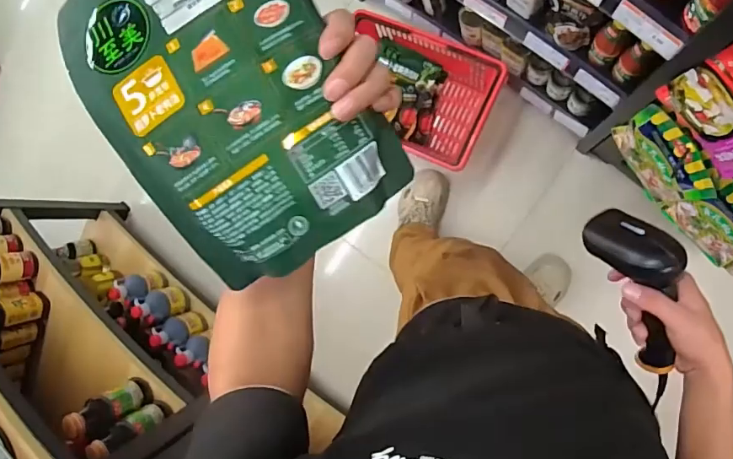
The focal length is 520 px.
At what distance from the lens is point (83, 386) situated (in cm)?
87.6

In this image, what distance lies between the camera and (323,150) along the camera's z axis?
1.108 feet

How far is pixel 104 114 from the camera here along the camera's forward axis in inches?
12.23

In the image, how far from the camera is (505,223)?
1303mm

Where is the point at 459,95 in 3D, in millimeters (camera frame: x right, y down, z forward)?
(228, -344, 1286)

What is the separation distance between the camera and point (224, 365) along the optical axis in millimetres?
394

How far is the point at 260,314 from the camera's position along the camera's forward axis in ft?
1.303

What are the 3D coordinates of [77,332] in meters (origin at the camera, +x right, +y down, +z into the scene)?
(-0.629, 0.201, 0.970)

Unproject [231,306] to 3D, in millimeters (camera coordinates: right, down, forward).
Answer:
(-110, 59, 403)

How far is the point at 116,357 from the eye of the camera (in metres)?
0.966

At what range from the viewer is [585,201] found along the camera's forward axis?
126.0cm

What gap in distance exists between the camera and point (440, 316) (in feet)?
1.812
